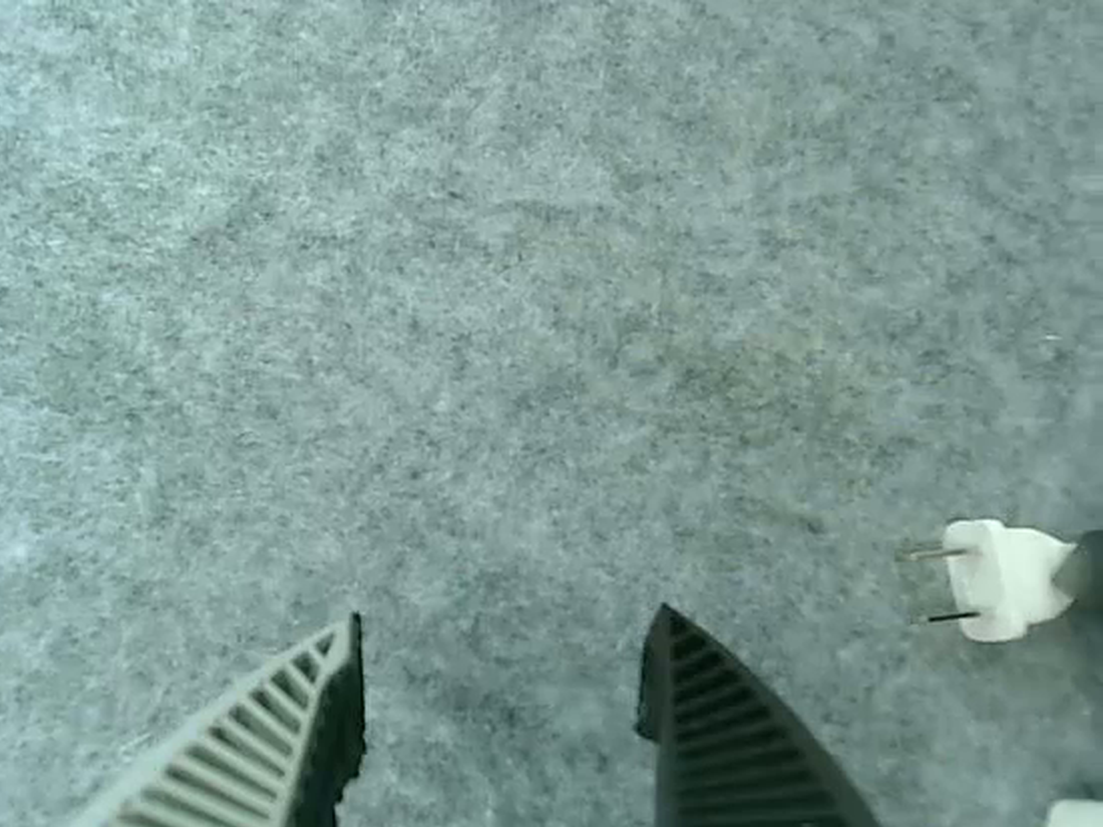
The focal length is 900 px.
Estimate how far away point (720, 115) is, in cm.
20.8
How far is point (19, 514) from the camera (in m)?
0.17
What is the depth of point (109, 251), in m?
0.18
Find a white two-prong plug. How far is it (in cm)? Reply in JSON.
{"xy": [1003, 567], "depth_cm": 17.8}
